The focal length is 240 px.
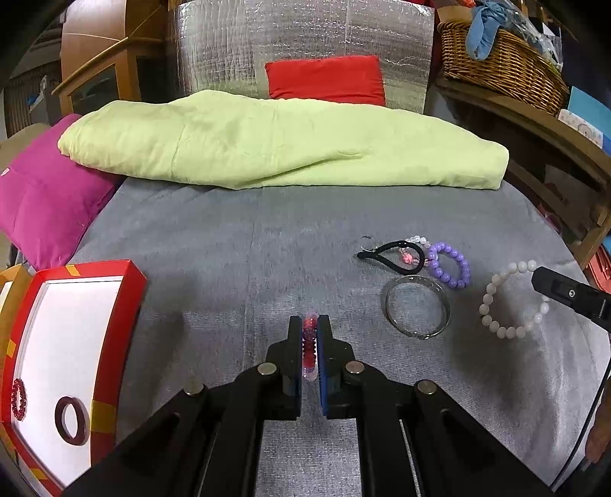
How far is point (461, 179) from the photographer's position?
0.335 meters

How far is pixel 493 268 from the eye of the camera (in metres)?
0.219

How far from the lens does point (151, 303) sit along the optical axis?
19.3 centimetres

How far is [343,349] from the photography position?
9.2cm

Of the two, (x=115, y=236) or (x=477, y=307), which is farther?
(x=115, y=236)

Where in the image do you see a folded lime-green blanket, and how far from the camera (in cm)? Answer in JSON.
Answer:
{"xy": [283, 149], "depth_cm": 31.2}

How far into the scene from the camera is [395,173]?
1.083 feet

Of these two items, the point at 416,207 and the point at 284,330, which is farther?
the point at 416,207

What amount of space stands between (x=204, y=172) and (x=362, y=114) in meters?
0.304

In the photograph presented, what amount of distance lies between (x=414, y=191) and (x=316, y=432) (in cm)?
34.6

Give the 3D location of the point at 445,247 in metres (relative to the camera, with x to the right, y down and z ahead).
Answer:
(0.156, -0.016, 0.226)

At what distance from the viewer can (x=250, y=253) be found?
0.784 feet

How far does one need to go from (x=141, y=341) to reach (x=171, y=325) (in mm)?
35

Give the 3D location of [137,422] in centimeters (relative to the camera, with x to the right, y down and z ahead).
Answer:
(-12.9, 12.2, 11.3)

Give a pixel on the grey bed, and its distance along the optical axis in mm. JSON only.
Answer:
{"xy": [267, 249], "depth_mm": 242}

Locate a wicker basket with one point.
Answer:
[500, 65]

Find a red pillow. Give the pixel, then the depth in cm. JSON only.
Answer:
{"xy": [327, 80], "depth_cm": 61.5}

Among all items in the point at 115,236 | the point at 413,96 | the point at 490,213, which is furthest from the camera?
the point at 413,96

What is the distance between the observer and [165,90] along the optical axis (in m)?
0.613

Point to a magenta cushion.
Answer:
[46, 191]

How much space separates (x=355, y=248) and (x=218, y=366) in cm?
17.2

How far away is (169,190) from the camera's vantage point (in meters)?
0.333
